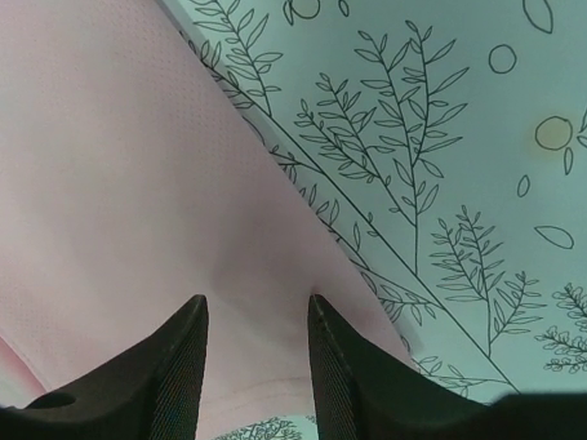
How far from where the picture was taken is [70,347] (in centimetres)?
18.6

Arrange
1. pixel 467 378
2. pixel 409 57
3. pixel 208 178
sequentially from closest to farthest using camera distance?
1. pixel 409 57
2. pixel 208 178
3. pixel 467 378

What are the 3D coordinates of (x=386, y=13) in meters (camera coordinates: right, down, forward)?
(0.020, -0.045, 0.114)

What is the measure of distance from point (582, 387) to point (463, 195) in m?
0.08

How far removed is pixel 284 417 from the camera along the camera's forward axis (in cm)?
19.5

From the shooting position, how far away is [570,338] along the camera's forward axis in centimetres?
15.4

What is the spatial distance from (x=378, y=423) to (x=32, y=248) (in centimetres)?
14.0

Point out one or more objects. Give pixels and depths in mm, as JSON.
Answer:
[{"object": "pink t-shirt", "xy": [41, 120], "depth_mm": 136}]

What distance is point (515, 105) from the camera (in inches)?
4.74

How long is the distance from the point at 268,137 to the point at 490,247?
2.65 inches

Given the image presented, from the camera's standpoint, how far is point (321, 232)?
145 mm

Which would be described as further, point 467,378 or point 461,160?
point 467,378

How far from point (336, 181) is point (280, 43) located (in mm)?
38

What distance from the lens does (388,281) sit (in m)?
0.15

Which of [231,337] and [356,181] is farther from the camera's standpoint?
[231,337]

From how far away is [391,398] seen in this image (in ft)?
0.25

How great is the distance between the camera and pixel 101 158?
140 millimetres

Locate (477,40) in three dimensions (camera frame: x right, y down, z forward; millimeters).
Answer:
(40, -39, 114)
